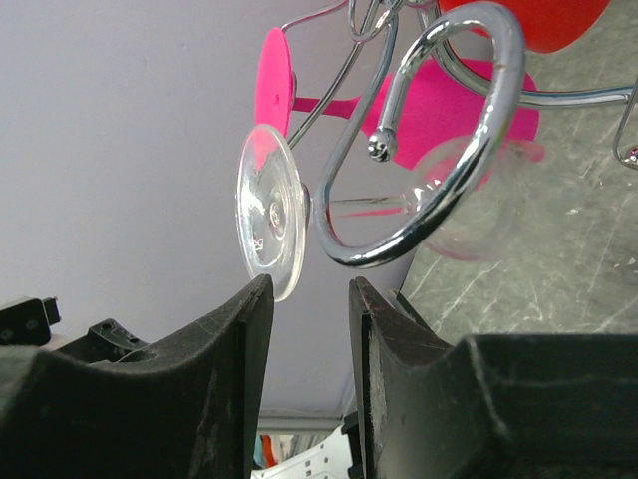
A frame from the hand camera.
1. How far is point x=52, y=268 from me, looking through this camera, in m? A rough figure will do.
0.55 m.
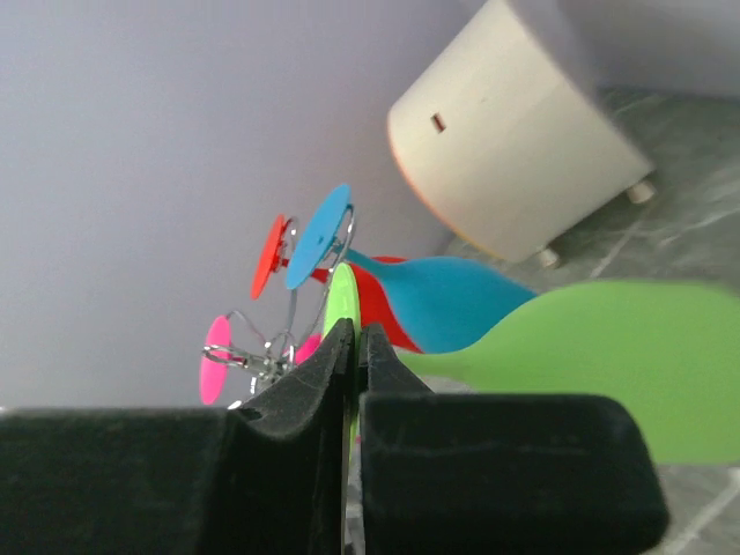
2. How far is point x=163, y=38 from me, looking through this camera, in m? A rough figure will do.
0.56 m.
